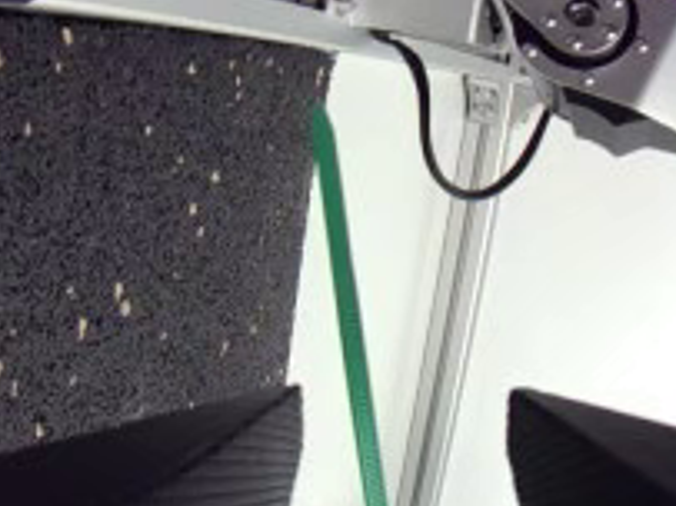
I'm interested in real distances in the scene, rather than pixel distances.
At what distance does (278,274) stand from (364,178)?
13.9 centimetres

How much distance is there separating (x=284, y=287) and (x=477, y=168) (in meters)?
0.37

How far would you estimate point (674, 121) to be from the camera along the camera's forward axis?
0.882ft

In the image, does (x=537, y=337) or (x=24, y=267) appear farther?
(x=537, y=337)

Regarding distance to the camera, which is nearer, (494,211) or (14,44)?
(14,44)

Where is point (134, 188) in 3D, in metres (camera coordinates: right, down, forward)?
(-0.069, -0.021, 0.249)

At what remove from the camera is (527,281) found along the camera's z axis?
74.0 cm

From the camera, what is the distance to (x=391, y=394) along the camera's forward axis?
0.67 m

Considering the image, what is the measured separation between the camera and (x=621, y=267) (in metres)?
0.70

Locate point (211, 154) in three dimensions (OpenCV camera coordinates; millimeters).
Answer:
(-49, -38, 289)

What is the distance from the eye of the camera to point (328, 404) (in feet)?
1.70

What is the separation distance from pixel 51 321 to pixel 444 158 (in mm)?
482

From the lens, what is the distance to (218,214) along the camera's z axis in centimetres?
30.4

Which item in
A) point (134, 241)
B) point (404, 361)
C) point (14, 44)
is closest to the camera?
point (14, 44)

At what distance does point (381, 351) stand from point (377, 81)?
0.24 m

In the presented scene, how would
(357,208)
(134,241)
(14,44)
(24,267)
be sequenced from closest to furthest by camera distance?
(14,44) < (24,267) < (134,241) < (357,208)

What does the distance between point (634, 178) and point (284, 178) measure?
450 mm

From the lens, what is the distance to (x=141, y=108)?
242 millimetres

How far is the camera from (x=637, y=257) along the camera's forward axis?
69.2 centimetres

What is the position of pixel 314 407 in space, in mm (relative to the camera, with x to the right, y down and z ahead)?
(-16, 101, 489)

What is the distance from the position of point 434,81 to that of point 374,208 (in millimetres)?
134

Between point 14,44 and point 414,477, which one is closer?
point 14,44

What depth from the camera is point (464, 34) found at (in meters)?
0.29
